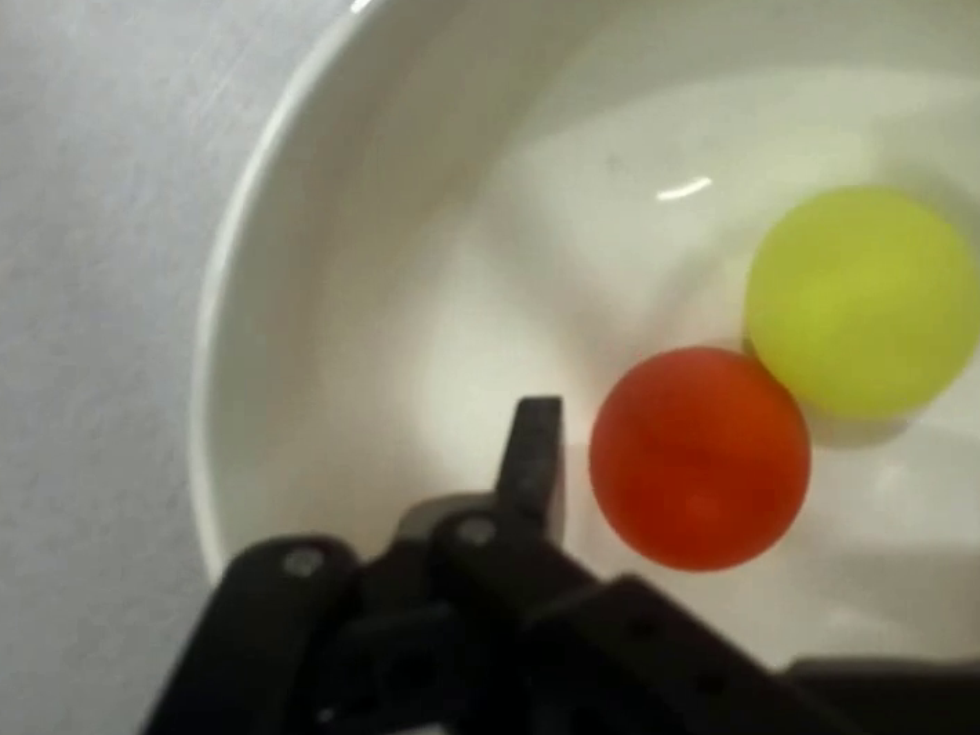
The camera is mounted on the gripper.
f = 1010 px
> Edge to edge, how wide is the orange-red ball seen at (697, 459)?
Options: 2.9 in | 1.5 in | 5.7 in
1.5 in
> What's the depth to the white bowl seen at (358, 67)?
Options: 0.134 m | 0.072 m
0.134 m
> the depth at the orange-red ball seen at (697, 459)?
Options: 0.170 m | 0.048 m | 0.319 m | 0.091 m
0.170 m
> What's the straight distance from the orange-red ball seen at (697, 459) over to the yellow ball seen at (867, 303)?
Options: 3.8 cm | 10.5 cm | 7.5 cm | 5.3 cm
3.8 cm
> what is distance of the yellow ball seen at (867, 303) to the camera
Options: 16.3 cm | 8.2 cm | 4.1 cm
16.3 cm
